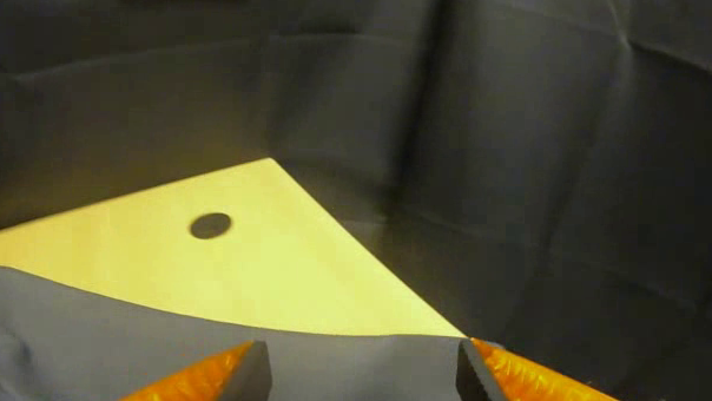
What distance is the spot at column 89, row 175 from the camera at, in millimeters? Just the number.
413
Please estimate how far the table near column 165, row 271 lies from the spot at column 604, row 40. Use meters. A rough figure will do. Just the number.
0.64
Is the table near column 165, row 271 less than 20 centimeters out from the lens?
No
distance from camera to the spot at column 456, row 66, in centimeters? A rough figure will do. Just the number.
53
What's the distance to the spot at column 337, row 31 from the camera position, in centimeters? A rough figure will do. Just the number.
50
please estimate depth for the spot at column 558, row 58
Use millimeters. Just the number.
452
